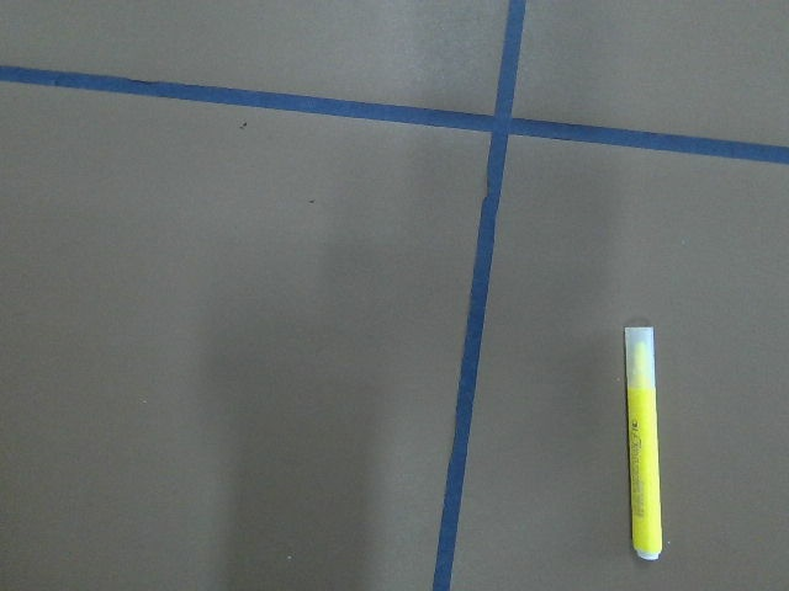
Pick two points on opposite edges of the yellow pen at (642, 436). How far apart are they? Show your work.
Real size ≈ 13.4 cm
Edges: (638, 328), (648, 559)
Size in pixels = √((648 − 638)² + (559 − 328)²) = 231 px
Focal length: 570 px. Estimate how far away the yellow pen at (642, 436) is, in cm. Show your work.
Depth = focal length × real size / size in pixels = 570 × 13.4 / 231 = 33.1 cm
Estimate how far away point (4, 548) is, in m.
0.36
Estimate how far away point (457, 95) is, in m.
0.35
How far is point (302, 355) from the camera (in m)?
0.35
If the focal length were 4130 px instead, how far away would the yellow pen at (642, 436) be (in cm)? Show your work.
Depth = focal length × real size / size in pixels = 4130 × 13.4 / 231 = 239.6 cm
